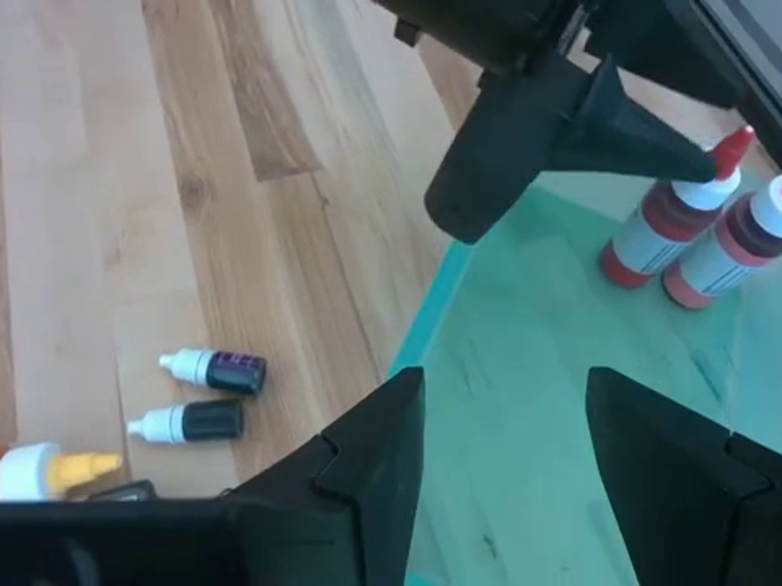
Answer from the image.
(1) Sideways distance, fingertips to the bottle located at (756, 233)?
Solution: 13.3 cm right, approximately.
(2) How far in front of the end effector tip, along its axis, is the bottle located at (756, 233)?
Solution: Approximately 15.0 cm.
